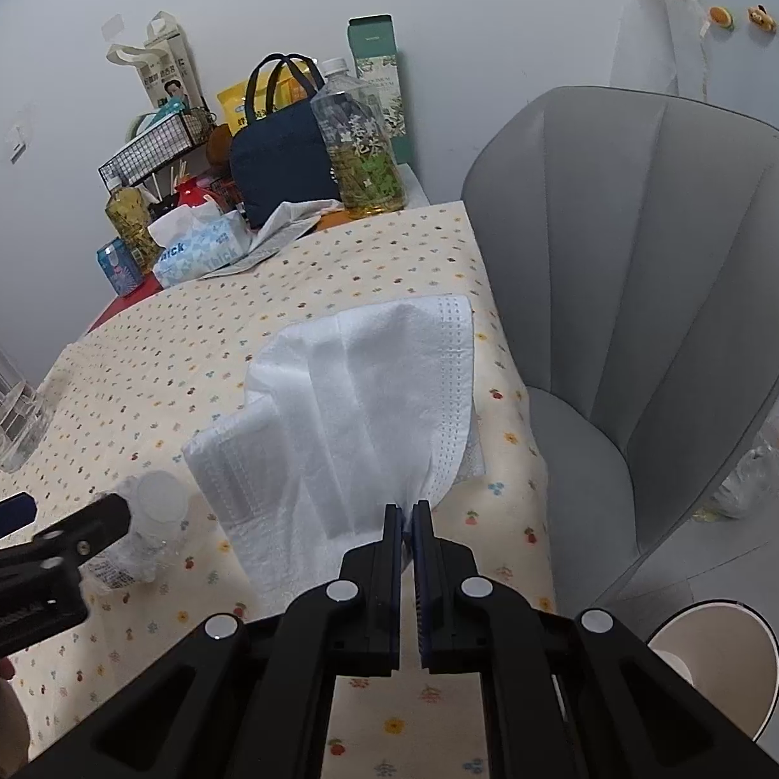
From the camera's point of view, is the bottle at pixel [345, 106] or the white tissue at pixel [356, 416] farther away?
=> bottle
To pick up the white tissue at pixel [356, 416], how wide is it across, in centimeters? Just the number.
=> 6.6
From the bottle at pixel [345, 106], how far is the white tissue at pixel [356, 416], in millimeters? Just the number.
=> 451
